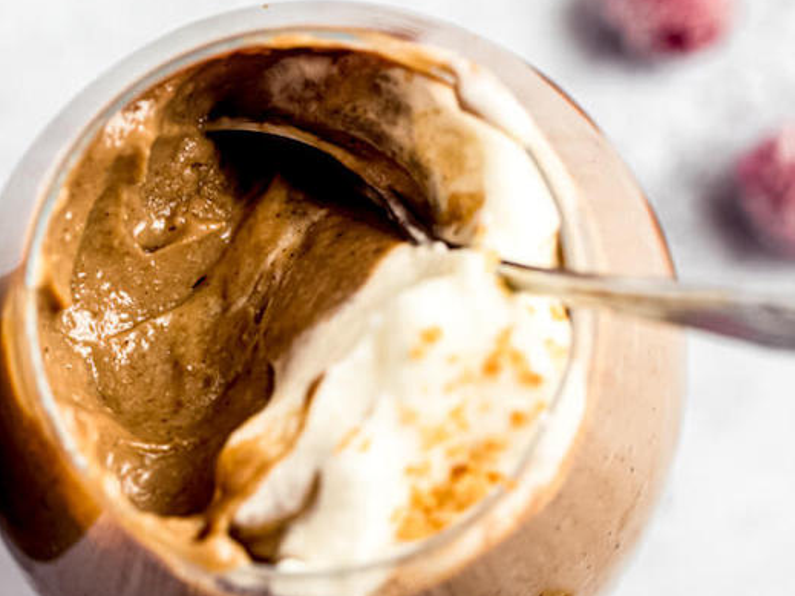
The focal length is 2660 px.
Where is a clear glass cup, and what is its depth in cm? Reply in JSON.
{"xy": [438, 578], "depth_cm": 27.8}
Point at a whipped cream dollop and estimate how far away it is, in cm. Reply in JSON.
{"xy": [412, 386], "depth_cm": 27.9}
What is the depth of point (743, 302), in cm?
27.1
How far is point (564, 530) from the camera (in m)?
0.288
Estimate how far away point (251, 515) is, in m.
0.279
